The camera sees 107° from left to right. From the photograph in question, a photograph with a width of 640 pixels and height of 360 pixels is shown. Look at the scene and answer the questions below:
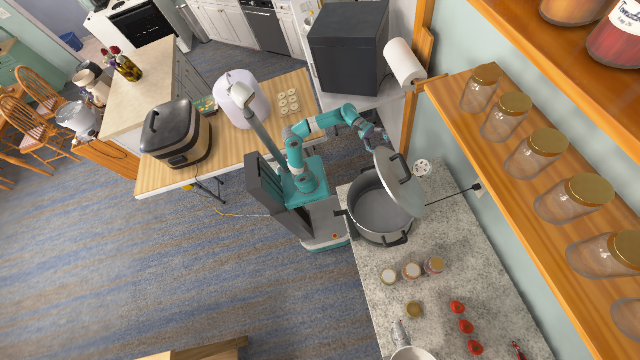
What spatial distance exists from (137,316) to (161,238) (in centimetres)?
75.6

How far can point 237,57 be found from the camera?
12.955 ft

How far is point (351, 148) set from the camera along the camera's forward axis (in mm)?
2658

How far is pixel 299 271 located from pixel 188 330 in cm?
112.9

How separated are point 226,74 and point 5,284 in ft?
12.838

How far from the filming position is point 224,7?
3348 mm

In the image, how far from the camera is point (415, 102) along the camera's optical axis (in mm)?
1572

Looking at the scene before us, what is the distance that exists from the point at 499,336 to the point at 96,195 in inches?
172.02

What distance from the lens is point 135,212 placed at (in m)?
2.931

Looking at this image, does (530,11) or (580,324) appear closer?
(530,11)

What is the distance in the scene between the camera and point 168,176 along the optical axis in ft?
5.888

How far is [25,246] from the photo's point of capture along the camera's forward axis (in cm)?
308.2

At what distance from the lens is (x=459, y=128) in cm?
73.0

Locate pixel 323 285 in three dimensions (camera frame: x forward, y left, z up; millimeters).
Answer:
(2086, -30, -916)

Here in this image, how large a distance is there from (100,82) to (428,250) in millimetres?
3506

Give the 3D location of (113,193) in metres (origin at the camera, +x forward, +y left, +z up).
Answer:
(3.163, 2.718, -0.178)

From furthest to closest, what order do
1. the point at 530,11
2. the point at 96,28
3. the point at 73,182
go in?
the point at 96,28, the point at 73,182, the point at 530,11

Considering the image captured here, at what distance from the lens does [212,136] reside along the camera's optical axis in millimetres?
1884

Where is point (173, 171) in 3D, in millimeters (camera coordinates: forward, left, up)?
(1807, 1101, 64)

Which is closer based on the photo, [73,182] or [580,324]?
[580,324]

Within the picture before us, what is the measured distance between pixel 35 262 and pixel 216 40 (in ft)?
13.475

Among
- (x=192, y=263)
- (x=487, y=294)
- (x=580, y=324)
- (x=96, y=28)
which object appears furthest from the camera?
(x=96, y=28)

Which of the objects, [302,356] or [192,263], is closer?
[302,356]
